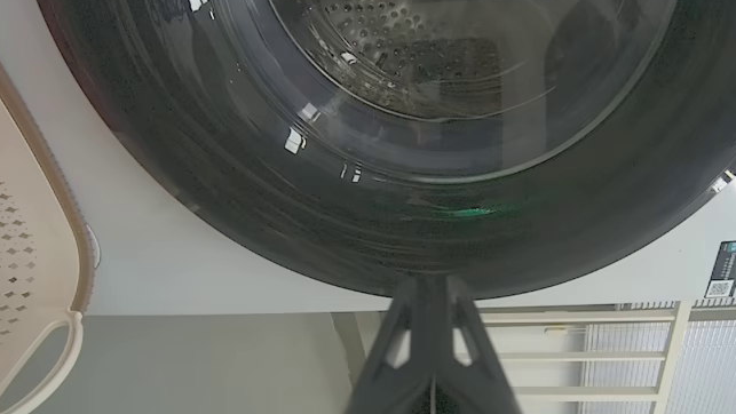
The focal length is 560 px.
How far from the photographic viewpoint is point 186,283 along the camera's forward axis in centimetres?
51.1

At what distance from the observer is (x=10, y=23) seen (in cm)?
41.5

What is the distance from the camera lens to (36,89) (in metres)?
0.435

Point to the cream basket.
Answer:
(30,281)

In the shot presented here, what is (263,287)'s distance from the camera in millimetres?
509

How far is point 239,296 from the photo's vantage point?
1.684ft

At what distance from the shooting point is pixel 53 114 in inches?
17.48

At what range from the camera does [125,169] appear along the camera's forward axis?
18.27 inches
